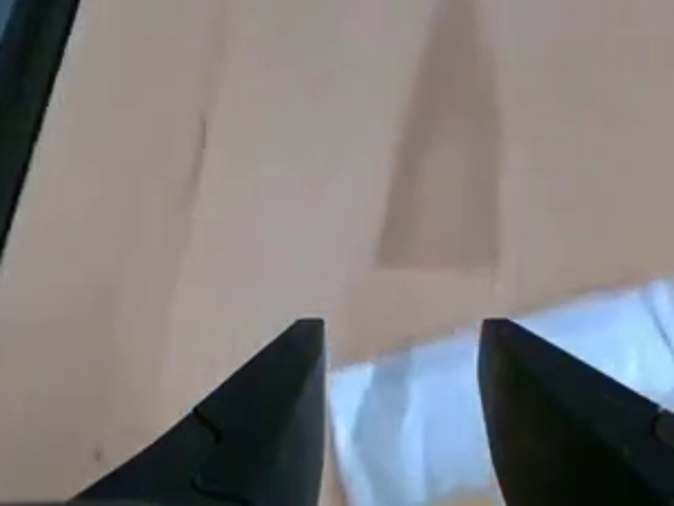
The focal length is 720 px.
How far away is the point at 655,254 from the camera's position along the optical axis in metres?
0.17

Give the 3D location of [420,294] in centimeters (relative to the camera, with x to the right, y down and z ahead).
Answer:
(2.1, 1.0, 17.8)

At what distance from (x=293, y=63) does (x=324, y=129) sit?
0.082 feet

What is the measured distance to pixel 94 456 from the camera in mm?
171

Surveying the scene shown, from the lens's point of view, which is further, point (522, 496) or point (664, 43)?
point (664, 43)

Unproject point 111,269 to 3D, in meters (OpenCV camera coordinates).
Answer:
(-0.059, 0.004, 0.189)

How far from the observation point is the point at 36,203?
199 millimetres

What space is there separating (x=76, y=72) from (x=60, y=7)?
0.03 m

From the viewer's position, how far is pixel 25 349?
183 millimetres

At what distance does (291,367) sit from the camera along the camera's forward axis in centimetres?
8.7

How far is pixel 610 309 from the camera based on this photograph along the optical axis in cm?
17.1

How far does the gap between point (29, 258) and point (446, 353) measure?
11.2cm

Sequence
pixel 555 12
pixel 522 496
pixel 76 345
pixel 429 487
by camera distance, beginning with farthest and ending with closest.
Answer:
1. pixel 555 12
2. pixel 76 345
3. pixel 429 487
4. pixel 522 496

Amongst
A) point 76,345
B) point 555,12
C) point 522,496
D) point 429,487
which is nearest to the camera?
point 522,496

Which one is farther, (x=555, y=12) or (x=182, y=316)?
(x=555, y=12)

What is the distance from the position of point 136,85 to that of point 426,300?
0.351ft

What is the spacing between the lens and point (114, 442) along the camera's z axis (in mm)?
172

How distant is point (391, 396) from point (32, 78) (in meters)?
0.14

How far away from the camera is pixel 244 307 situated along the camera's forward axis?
181 mm

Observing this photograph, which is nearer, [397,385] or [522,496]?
[522,496]

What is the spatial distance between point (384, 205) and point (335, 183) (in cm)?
1.5

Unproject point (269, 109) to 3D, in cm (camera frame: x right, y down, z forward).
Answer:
(-1.9, -4.1, 20.2)

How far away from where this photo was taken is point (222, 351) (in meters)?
0.18
